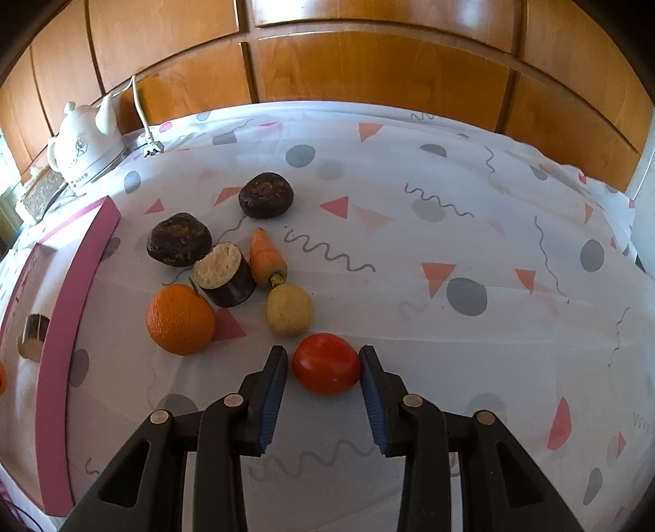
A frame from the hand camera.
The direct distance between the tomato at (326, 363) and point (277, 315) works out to 3.6 centimeters.
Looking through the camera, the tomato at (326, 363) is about 10.4 centimeters away.
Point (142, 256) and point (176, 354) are 11.2 centimeters apart.
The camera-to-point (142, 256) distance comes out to 17.2 centimeters.
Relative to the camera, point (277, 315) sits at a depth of 12.3 centimeters.
